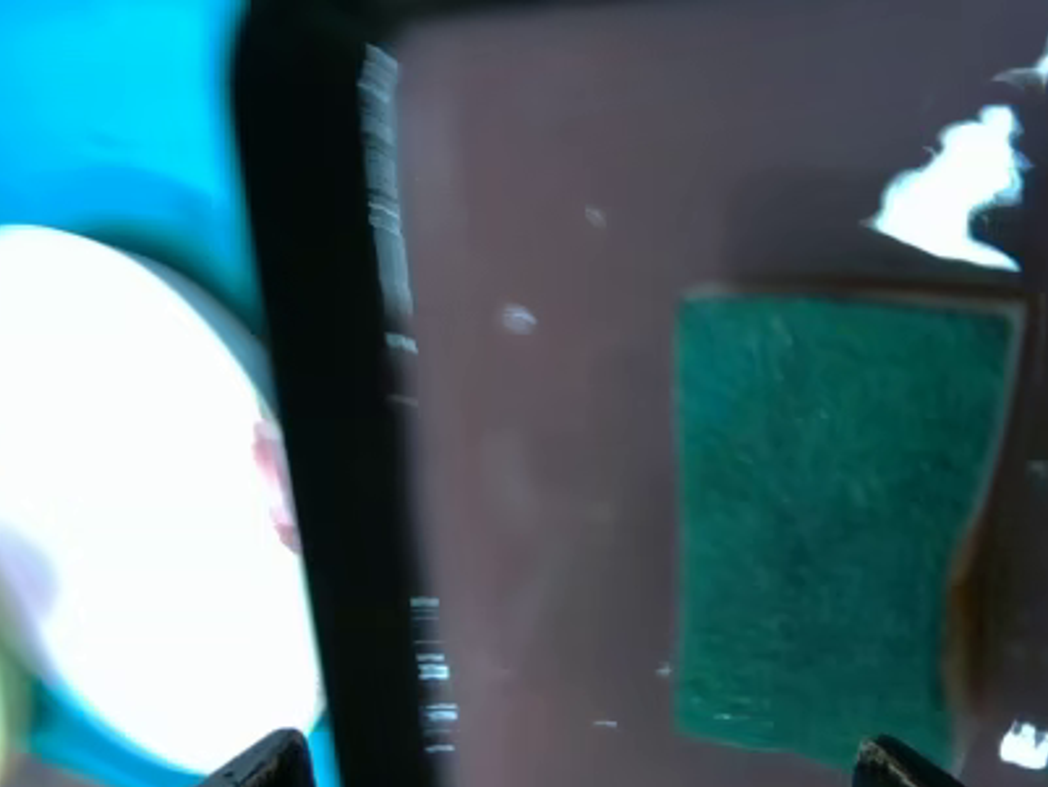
What would you say the width of the green sponge is? In inches, please. Round it. around 2 inches
What's the distance from my viewpoint to the green sponge? In inches, please. Round it. around 6 inches
